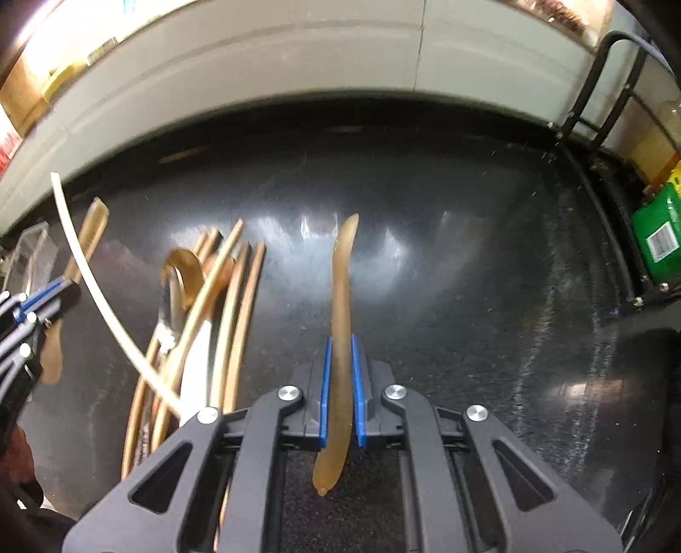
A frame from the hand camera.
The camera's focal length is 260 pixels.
From the camera's point of view, is the surface at x=438, y=141 or the black countertop at x=468, y=297 farther away? Reply in plain English.
Answer: The surface at x=438, y=141 is more distant.
Give the depth of the surface at x=538, y=163 relative to the camera. Reply in plain English.
Answer: About 221 mm.
Guess how far the surface at x=189, y=194 is from the lens. Reply in plain English.
Answer: It's 210 mm away.
How far away does the surface at x=290, y=275 sit from the point where this was shot? Reply in plain English.
Answer: It's roughly 173 mm from the lens.
What is the direct line distance between the black countertop at x=468, y=297 and the surface at x=290, y=275? Reply in plain English.
Answer: approx 122 mm
